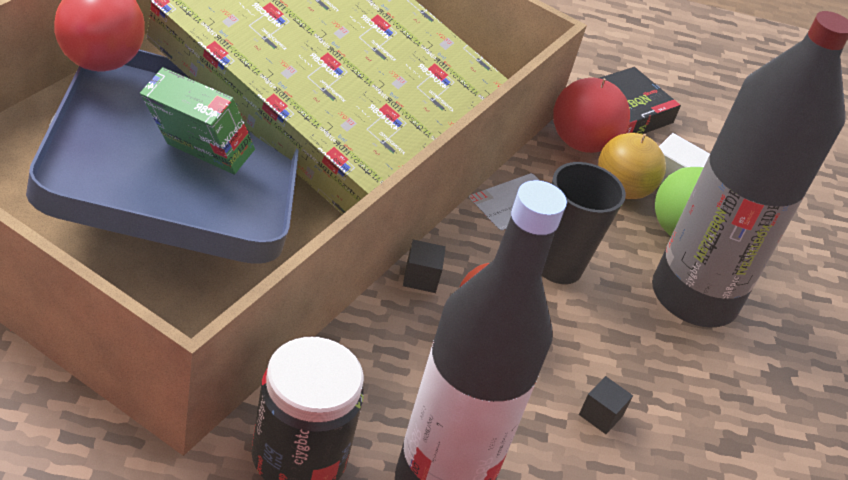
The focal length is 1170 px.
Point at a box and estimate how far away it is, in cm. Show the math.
Pixel: (198, 120)
Edges: (140, 93), (253, 145)
Size in pixels = √((253 − 140)² + (145 − 93)²) = 124 px
Actual size ≈ 10.5 cm
Distance from the camera = focal length × actual size ÷ size in pixels = 1170 × 10.5 ÷ 124 = 99.1 cm
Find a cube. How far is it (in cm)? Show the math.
Pixel: (605, 405)
Edges: (592, 423), (618, 386)
Size in pixels = √((618 − 592)² + (423 − 386)²) = 45 px
Actual size ≈ 3.8 cm
Distance from the camera = focal length × actual size ÷ size in pixels = 1170 × 3.8 ÷ 45 = 98.8 cm
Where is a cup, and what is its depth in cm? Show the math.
Pixel: (581, 221)
Edges: (579, 278), (591, 164)
Size in pixels = √((591 − 579)² + (278 − 164)²) = 115 px
Actual size ≈ 10.7 cm
Distance from the camera = focal length × actual size ÷ size in pixels = 1170 × 10.7 ÷ 115 = 108.9 cm
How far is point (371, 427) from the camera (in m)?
0.933
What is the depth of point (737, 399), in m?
1.031
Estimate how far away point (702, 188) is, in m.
1.022
